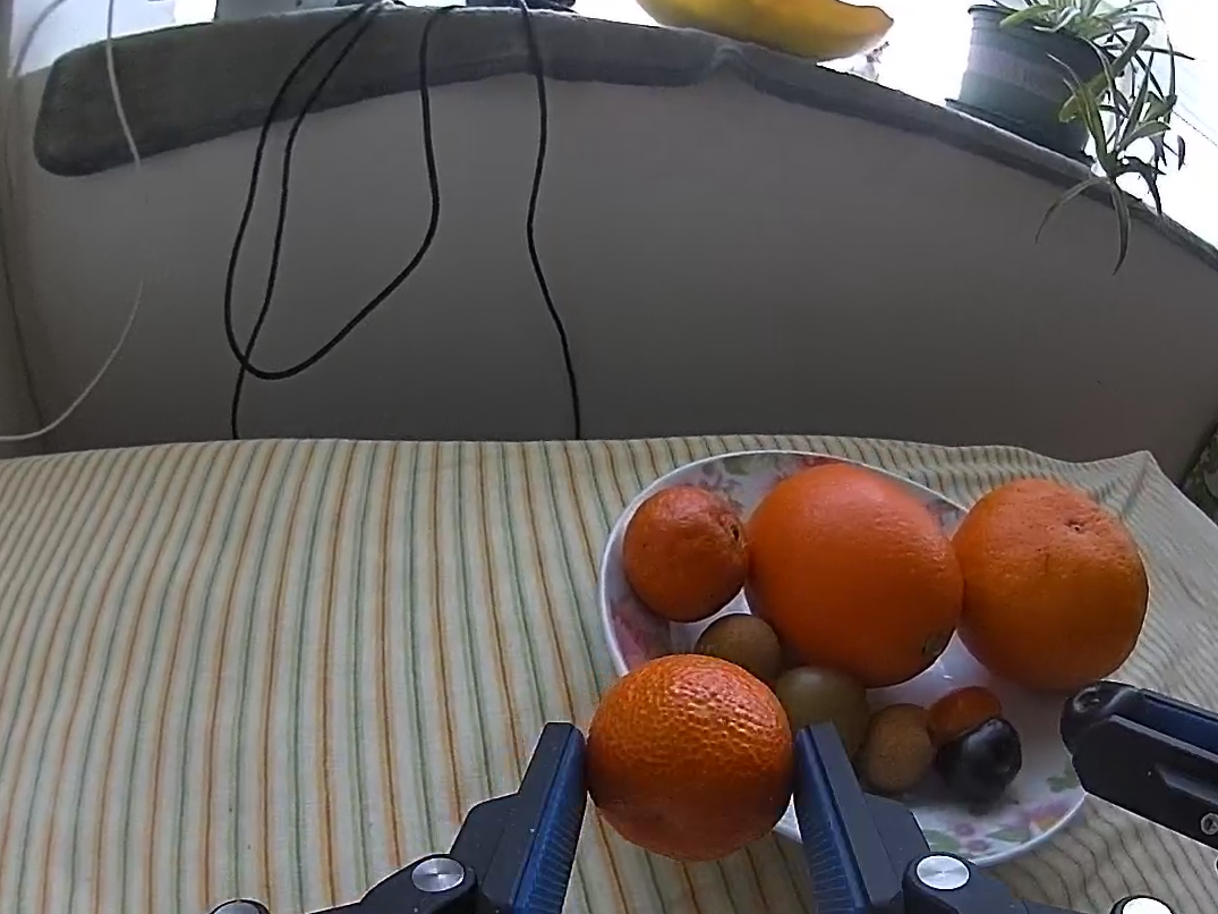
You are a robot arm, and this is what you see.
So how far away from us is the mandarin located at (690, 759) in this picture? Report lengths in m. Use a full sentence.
The camera sees the mandarin located at (690, 759) at a depth of 0.107 m.
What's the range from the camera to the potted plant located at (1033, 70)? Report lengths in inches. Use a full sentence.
The potted plant located at (1033, 70) lies at roughly 16.2 in from the camera.
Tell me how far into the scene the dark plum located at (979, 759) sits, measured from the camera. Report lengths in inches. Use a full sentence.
The dark plum located at (979, 759) sits 7.0 in from the camera.
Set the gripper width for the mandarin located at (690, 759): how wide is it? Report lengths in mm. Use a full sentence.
To fit around the mandarin located at (690, 759), the fingers should spread 34 mm.
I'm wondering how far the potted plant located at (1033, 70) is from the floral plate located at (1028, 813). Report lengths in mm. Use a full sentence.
The direct distance between the floral plate located at (1028, 813) and the potted plant located at (1033, 70) works out to 558 mm.
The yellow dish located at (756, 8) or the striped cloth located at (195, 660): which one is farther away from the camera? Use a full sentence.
Comparing the yellow dish located at (756, 8) with the striped cloth located at (195, 660), the object at greater depth is the yellow dish.
